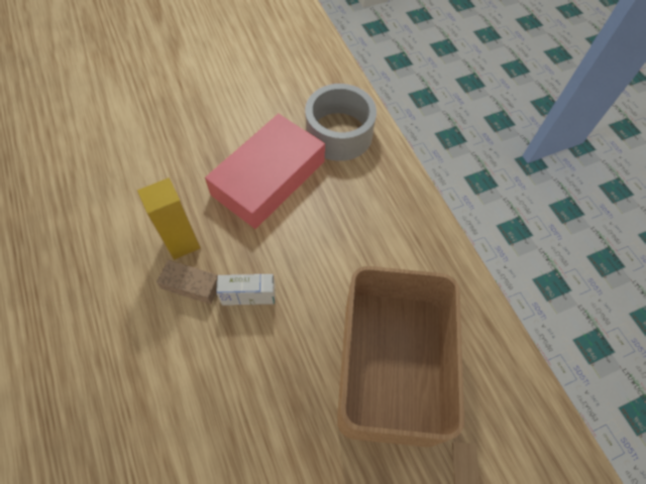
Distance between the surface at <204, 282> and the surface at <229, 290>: 0.039 m
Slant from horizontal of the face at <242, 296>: 88°
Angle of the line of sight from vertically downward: 27°
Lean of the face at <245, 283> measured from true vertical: 90°
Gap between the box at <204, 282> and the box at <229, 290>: 0.005 m
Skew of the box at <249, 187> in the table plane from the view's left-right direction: 51°
